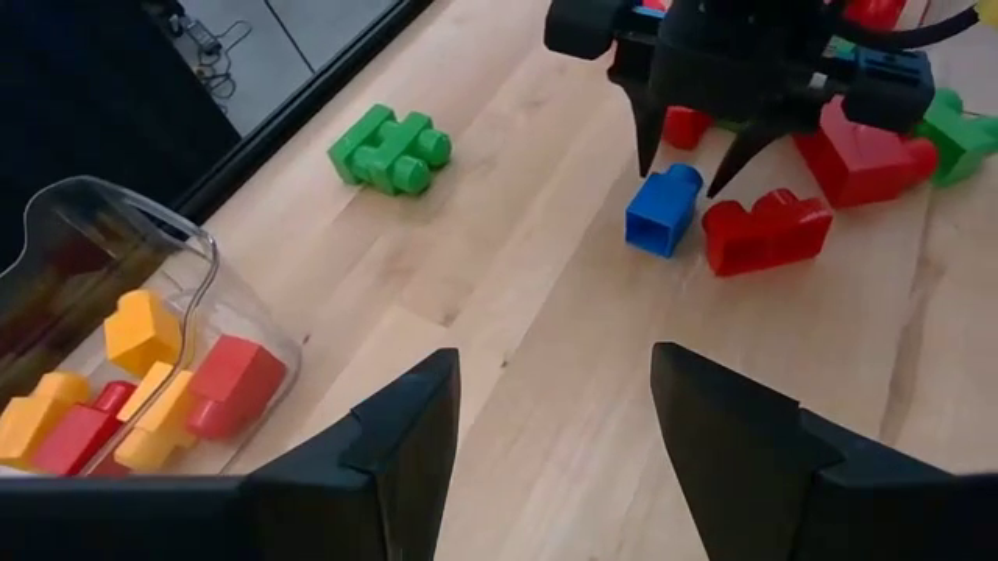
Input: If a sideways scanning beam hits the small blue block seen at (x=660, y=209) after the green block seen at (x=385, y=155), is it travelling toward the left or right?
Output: right
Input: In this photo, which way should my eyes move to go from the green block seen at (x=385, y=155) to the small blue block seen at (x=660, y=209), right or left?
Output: right
